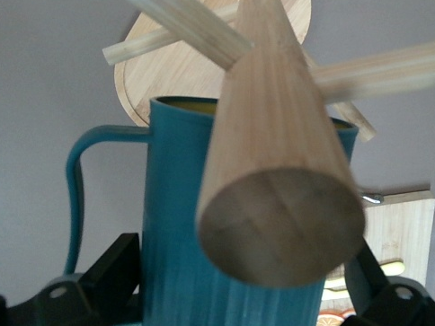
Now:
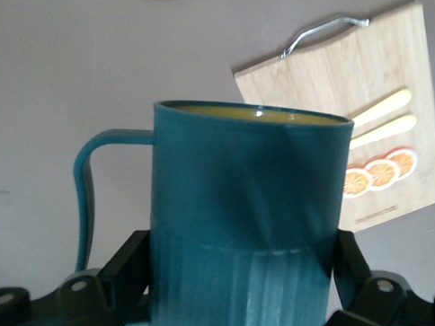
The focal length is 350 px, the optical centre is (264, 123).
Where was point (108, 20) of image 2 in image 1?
[120, 152]
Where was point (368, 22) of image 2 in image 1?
[379, 200]
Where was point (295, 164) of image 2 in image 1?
moved
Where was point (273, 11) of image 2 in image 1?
hidden
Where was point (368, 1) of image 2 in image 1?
[383, 180]
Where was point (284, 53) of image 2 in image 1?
hidden
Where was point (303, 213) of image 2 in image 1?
moved
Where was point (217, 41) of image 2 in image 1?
hidden
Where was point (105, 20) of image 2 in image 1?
[117, 151]
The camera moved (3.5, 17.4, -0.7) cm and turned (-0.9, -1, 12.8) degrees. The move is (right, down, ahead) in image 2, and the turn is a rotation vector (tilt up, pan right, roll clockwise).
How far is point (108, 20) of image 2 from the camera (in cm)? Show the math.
In image 1: (120, 152)
Lens distortion: small
With the camera's turn undone = (120, 152) rotated by (0.9, 1, -12.8) degrees = (137, 177)
Parallax in y = 177 − 20 = 157 px
Pixels from centre = 177 − 123 = 54 px
Depth = (focal length × move down − pixels from centre × move ahead) / parallax = (350 × 17.4 − 54 × (-0.7)) / 157 = (6090 − (-37.8)) / 157 = 6127.8 / 157 = 39.0 cm
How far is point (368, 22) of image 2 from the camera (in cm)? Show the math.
In image 1: (379, 200)
Lens distortion: small
With the camera's turn undone = (379, 200) rotated by (0.9, 1, -12.8) degrees = (399, 167)
Parallax in y = 167 − 22 = 145 px
Pixels from centre = 167 − 123 = 44 px
Depth = (focal length × move down − pixels from centre × move ahead) / parallax = (350 × 17.4 − 44 × (-0.7)) / 145 = (6090 − (-30.8)) / 145 = 6120.8 / 145 = 42.2 cm
